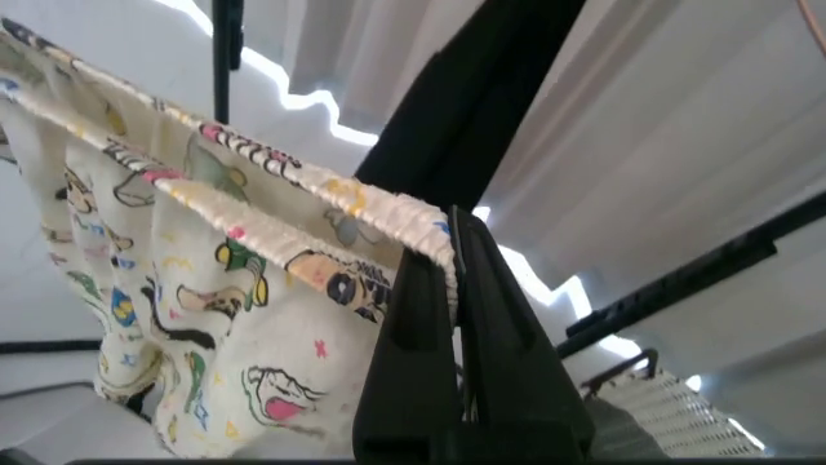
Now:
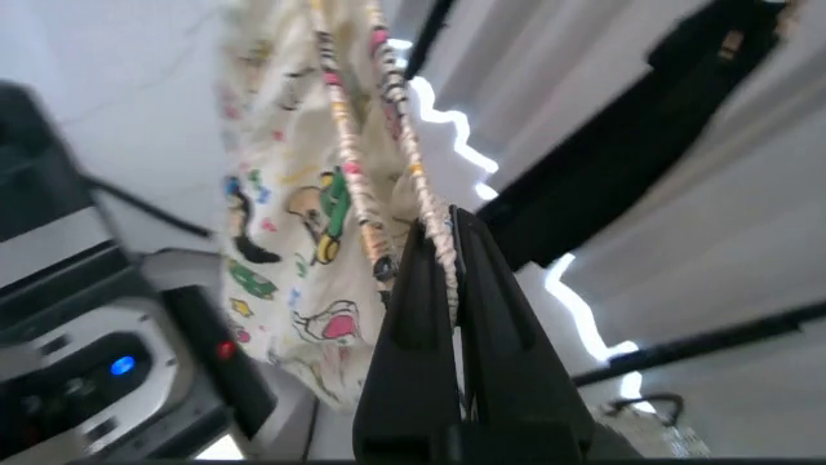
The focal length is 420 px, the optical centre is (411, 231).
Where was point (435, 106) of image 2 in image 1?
[292, 89]
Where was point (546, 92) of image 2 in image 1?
[409, 41]
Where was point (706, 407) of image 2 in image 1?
[661, 325]
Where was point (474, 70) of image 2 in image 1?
[322, 36]
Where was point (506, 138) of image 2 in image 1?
[379, 109]
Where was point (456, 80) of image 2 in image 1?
[306, 50]
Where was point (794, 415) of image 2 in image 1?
[742, 308]
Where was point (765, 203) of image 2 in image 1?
[670, 105]
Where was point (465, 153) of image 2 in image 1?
[342, 134]
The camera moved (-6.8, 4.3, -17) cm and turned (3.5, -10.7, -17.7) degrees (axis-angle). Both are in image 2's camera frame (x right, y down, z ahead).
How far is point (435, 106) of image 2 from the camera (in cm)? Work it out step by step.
In image 1: (292, 89)
Lens distortion: small
Without the rotation = (292, 89) rotated by (-3.5, 10.7, 17.7) degrees = (416, 104)
Parallax in x = 416 − 435 = -19 px
Pixels from centre = 416 − 411 = 5 px
Depth = (focal length × move right − pixels from centre × move ahead) ÷ parallax = (420 × (-6.8) − 5 × (-17)) ÷ (-19) = (-2856 − (-85)) ÷ (-19) = -2771 ÷ (-19) = 145.8 cm
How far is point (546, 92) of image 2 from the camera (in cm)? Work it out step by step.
In image 1: (409, 41)
Lens distortion: small
Without the rotation = (409, 41) rotated by (-3.5, 10.7, 17.7) degrees = (541, 86)
Parallax in y = 86 − 92 = -6 px, too small to triangulate
Estimated depth ≈ 113.2 cm
